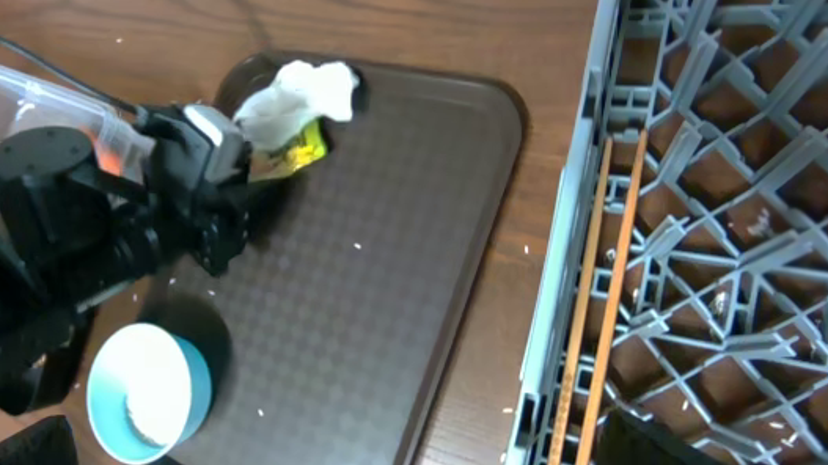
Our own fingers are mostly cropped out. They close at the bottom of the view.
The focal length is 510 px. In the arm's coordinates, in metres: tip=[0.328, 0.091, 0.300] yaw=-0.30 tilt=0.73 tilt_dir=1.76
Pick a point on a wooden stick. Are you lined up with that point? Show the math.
Wooden stick: pixel (605, 341)
Spot straight below the gripper: (507, 398)
Offset right in the picture ≈ 0.067 m
Offset up in the picture ≈ 0.038 m
Picture right, in the arm's axes = (cos(yaw), sin(yaw)) = (cos(-0.30), sin(-0.30)) = (0.955, -0.296)
Picture up, in the arm's axes = (-sin(yaw), cos(yaw)) = (0.296, 0.955)
Move = offset right × picture right + offset up × picture up = 0.067 × (0.955, -0.296) + 0.038 × (0.296, 0.955) = (0.075, 0.016) m
Target = tip + move = (0.328, 0.091) + (0.075, 0.016) = (0.403, 0.107) m
Distance to move = √(0.075² + 0.016²) = 0.077 m
Lined up (within 0.02 m)? 0.077 ≥ 0.02, so no
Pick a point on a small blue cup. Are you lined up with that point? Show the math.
Small blue cup: pixel (145, 352)
Spot straight below the gripper: (507, 398)
Offset right in the picture ≈ -0.317 m
Offset up in the picture ≈ 0.036 m
Picture right, in the arm's axes = (cos(yaw), sin(yaw)) = (cos(-0.30), sin(-0.30)) = (0.955, -0.296)
Picture up, in the arm's axes = (-sin(yaw), cos(yaw)) = (0.296, 0.955)
Move = offset right × picture right + offset up × picture up = -0.317 × (0.955, -0.296) + 0.036 × (0.296, 0.955) = (-0.292, 0.128) m
Target = tip + move = (0.328, 0.091) + (-0.292, 0.128) = (0.036, 0.219) m
Distance to move = √((-0.292)² + 0.128²) = 0.319 m
Lined up (within 0.02 m)? 0.319 ≥ 0.02, so no
